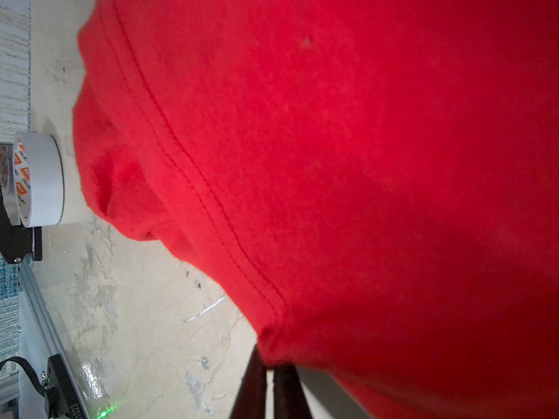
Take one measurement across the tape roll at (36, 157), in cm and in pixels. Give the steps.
True size ~ 8.8 cm
Edge pixels: (34, 133), (42, 225)
Size in the image = sqrt((42 - 34)**2 + (225 - 133)**2) = 92 px
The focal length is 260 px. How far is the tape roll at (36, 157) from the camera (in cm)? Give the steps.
Depth = focal length * true size / size in the image = 260 * 8.8 / 92 = 24.9 cm
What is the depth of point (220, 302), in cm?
12.3
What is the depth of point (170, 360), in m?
0.157
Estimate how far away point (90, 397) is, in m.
0.261
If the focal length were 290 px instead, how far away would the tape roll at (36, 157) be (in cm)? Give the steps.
Depth = focal length * true size / size in the image = 290 * 8.8 / 92 = 27.7 cm
